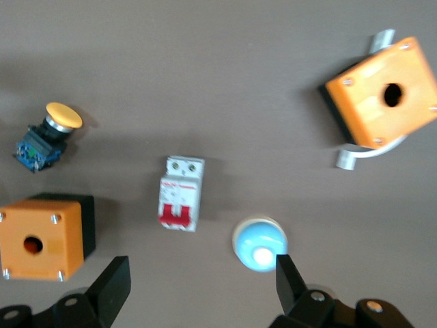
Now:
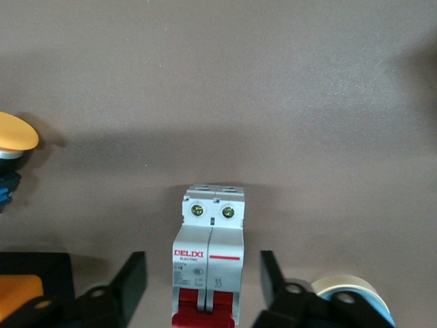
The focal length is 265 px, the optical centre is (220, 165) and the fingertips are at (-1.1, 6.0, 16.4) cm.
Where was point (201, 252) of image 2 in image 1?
[175, 184]
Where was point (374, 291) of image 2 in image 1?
[277, 225]
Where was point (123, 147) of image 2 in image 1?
[133, 131]
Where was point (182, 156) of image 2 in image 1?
[169, 139]
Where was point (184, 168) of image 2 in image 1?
[170, 145]
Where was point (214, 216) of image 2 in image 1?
[184, 169]
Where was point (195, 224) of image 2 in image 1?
[173, 173]
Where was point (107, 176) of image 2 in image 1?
[122, 148]
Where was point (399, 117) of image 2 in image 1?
[294, 123]
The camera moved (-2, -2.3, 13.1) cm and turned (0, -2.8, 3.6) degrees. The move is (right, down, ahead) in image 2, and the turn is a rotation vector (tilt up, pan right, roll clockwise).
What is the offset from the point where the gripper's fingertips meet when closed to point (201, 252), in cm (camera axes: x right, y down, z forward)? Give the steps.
In image 1: (175, 184)
Lens distortion: small
Without the rotation = (175, 184) rotated by (0, 2.8, -3.6) degrees = (189, 186)
Parallax in y = 186 − 252 = -66 px
Pixels from centre = 186 − 165 = 21 px
Depth = (focal length × move down − pixels from centre × move ahead) ÷ parallax = (265 × (-2.3) − 21 × 13.1) ÷ (-66) = (-609.5 − 275.1) ÷ (-66) = -884.6 ÷ (-66) = 13.4 cm
Right of the camera = (x − centre x) × depth ÷ focal length = (201 − 220) × 13.4 ÷ 265 = -1.0 cm
Down from the camera = (y − centre y) × depth ÷ focal length = (252 − 165) × 13.4 ÷ 265 = 4.4 cm
Offset = (right, down, depth) − fingertips = (-1.0, 4.4, 13.4) − (-1.1, 6.0, 16.4) = (0.1, -1.6, -3.0) cm
Would the fingertips close on that exact spot? no
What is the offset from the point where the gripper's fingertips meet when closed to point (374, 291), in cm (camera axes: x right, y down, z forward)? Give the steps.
In image 1: (277, 225)
Lens distortion: small
Without the rotation = (277, 225) rotated by (0, 2.8, -3.6) degrees = (294, 222)
Parallax in x = 294 − 374 = -80 px
Pixels from centre = 294 − 220 = 74 px
Depth = (focal length × move right − pixels from centre × move ahead) ÷ parallax = (265 × (-2) − 74 × 13.1) ÷ (-80) = (-530 − 969.4) ÷ (-80) = -1499.4 ÷ (-80) = 18.7 cm
Right of the camera ≈ 11.0 cm
Down from the camera ≈ 9.1 cm
Offset = (right, down, depth) − fingertips = (11.0, 9.1, 18.7) − (-1.1, 6.0, 16.4) = (12.1, 3.1, 2.3) cm
Would the fingertips close on that exact spot? no
